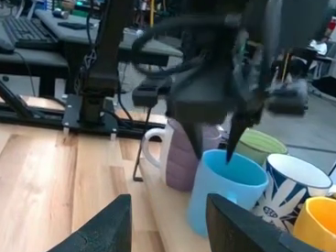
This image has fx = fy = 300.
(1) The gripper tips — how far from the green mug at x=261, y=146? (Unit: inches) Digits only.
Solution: 14.7
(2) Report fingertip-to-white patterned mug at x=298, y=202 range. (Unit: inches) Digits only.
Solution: 12.5
